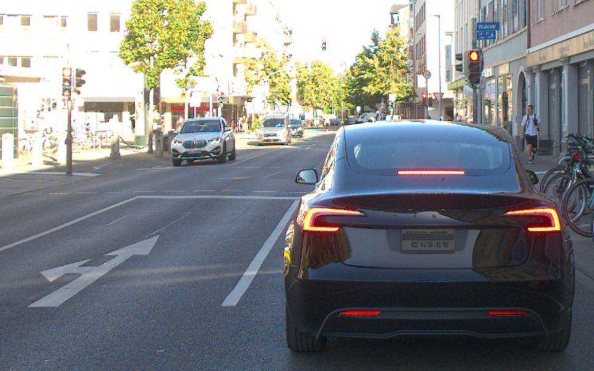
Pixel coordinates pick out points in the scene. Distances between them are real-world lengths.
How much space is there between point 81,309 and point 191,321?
1.13 metres

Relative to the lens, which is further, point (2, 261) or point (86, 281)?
point (2, 261)

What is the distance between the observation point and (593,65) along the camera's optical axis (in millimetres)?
29371

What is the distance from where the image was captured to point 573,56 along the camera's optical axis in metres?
31.0

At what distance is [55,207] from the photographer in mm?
18291

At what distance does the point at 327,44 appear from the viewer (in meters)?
64.4

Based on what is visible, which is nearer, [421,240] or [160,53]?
[421,240]

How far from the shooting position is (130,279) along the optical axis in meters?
9.61

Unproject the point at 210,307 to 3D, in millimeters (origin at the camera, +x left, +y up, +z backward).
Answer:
(693, -926, -8245)

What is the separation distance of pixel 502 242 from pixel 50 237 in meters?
9.18

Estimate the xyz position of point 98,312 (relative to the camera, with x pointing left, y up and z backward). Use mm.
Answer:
(1540, -935, -8069)

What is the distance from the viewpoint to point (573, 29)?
1219 inches

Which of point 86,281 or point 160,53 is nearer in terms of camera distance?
point 86,281

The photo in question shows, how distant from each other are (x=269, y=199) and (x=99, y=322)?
10651 millimetres

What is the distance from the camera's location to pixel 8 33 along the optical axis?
80.8 meters

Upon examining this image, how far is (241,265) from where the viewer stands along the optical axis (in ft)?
34.1

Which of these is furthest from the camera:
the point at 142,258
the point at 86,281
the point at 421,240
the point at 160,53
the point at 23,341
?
the point at 160,53

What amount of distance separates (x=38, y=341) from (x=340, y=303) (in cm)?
257

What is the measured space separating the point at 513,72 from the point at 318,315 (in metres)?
38.8

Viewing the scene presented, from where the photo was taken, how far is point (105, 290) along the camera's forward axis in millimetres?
9089

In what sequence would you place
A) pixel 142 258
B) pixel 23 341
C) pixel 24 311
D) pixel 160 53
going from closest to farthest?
pixel 23 341 < pixel 24 311 < pixel 142 258 < pixel 160 53

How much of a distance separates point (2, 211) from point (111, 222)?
379cm

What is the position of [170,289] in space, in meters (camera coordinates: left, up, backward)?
(1.11, -0.87, -9.06)
